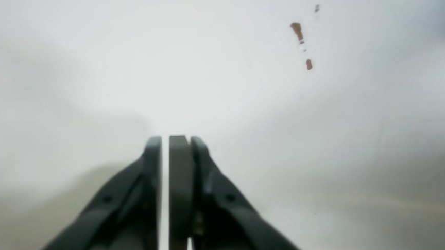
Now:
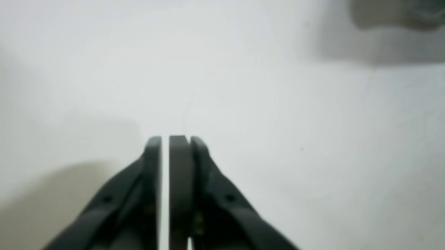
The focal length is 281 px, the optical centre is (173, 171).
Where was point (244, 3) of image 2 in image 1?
[238, 75]
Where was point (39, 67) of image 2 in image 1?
[64, 147]
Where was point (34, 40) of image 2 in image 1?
[57, 125]
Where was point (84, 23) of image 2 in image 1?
[95, 106]
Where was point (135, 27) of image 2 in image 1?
[140, 106]
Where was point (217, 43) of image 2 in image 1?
[217, 116]
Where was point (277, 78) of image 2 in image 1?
[282, 145]
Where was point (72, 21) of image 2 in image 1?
[85, 105]
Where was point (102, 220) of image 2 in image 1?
on the gripper
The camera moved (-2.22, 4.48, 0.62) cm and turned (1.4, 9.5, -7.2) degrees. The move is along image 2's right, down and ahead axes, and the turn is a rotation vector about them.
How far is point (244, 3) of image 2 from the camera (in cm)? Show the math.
In image 1: (238, 75)
Lens distortion: small
Corrected for the turn = (238, 75) rotated by (-1.4, -9.5, 7.2) degrees = (201, 91)
Parallax in y = 91 - 3 = 88 px
Pixels from centre = 91 - 171 = -80 px
Depth = (focal length × move down - pixels from centre × move ahead) / parallax = (281 × 4.48 - (-80) × 0.62) / 88 = (1258.88 - (-49.6)) / 88 = 1308.48 / 88 = 14.9 cm
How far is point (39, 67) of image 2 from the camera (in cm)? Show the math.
In image 1: (64, 147)
Lens distortion: small
Corrected for the turn = (64, 147) rotated by (-1.4, -9.5, 7.2) degrees = (11, 135)
Parallax in y = 135 - 67 = 68 px
Pixels from centre = 135 - 171 = -36 px
Depth = (focal length × move down - pixels from centre × move ahead) / parallax = (281 × 4.48 - (-36) × 0.62) / 68 = (1258.88 - (-22.32)) / 68 = 1281.2 / 68 = 18.8 cm
